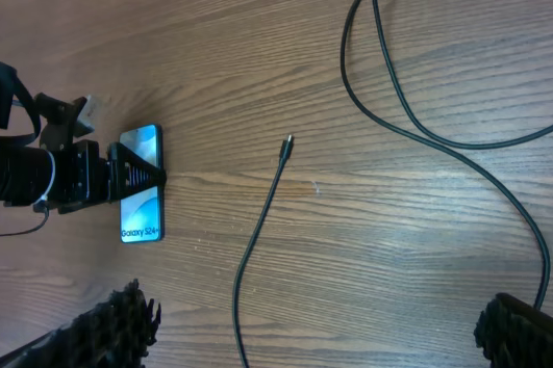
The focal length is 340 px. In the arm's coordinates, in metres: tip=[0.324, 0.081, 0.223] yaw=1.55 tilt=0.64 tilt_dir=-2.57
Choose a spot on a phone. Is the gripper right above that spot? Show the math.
Phone: pixel (142, 207)
Spot straight below the gripper: (423, 244)
Offset right in the image: about -0.361 m
Offset up in the image: about 0.036 m
Image right, in the arm's axes = (cos(yaw), sin(yaw)) = (cos(1.55), sin(1.55)) = (0.021, 1.000)
Image up, in the arm's axes = (-sin(yaw), cos(yaw)) = (-1.000, 0.021)
Move = offset right * image right + offset up * image up = -0.361 * (0.021, 1.000) + 0.036 * (-1.000, 0.021) = (-0.044, -0.360) m
Goal = tip + move = (0.324, 0.081) + (-0.044, -0.360) = (0.280, -0.279) m
Length of the move = sqrt((-0.044)^2 + (-0.360)^2) = 0.363 m
Lined up (within 0.02 m)? 0.363 >= 0.02, so no
